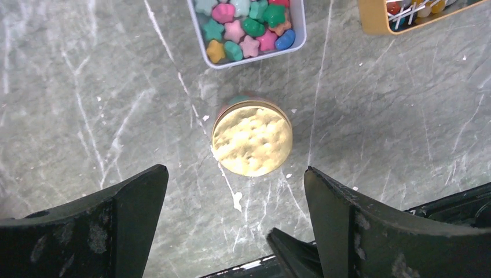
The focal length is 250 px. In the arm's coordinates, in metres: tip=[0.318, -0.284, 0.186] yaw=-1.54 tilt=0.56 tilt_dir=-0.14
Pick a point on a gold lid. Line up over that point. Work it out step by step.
Gold lid: pixel (253, 134)
Where the gripper would land: (228, 123)
Gap right in the picture ≈ 0.025 m
Gap up in the picture ≈ -0.012 m
Picture right, in the arm's axes = (cos(yaw), sin(yaw)) = (cos(-1.54), sin(-1.54)) = (0.031, -1.000)
Picture up, in the arm's axes = (-sin(yaw), cos(yaw)) = (1.000, 0.031)
Move = gap right × picture right + gap up × picture up = 0.025 × (0.031, -1.000) + (-0.012) × (1.000, 0.031) = (-0.011, -0.025) m
Goal = tip + move = (0.318, -0.284) + (-0.011, -0.025) = (0.307, -0.309) m
Distance to move = √((-0.011)² + (-0.025)²) = 0.027 m
Already lined up (within 0.02 m)? 0.027 ≥ 0.02, so no
